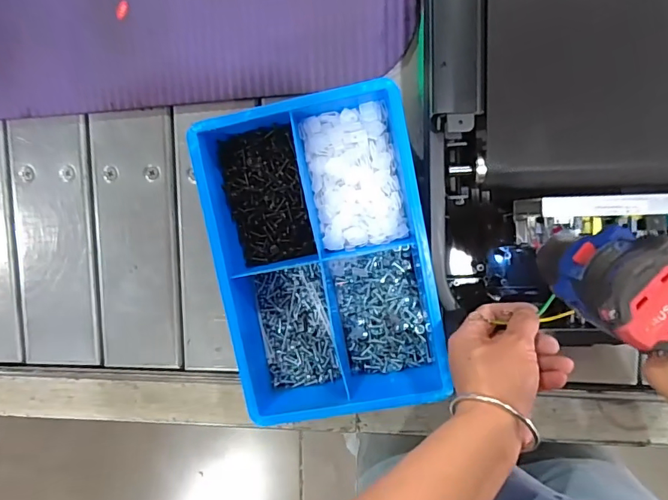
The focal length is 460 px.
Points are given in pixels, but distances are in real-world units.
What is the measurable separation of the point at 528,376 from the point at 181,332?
374mm

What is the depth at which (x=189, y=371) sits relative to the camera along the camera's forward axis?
21.24 inches

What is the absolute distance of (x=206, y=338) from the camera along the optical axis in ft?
1.730

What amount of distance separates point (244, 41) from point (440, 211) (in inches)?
10.47

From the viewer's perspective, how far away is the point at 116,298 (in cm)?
53.6

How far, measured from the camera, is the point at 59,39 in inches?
19.35

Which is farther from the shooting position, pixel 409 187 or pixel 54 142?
pixel 54 142

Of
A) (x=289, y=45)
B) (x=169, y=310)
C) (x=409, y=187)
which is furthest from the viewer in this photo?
(x=169, y=310)

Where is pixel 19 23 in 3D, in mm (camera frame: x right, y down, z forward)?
(-345, -249, 496)

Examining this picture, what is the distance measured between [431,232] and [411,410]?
0.219 m

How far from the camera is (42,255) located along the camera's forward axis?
0.541 metres

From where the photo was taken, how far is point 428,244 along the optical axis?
0.424 meters

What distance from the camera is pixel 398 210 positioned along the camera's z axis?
452 millimetres

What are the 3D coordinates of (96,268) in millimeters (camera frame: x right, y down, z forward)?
(-279, 21, 535)

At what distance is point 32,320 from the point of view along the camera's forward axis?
550 mm

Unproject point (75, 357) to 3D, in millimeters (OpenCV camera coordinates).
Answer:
(-313, 131, 549)

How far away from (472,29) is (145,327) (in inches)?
18.15

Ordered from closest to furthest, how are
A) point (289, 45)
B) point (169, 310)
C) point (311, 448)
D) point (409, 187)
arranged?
point (409, 187)
point (289, 45)
point (169, 310)
point (311, 448)

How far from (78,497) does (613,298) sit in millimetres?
1816

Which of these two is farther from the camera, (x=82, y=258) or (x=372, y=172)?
(x=82, y=258)

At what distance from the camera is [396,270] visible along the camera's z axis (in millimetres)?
488

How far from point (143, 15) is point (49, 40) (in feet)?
0.362
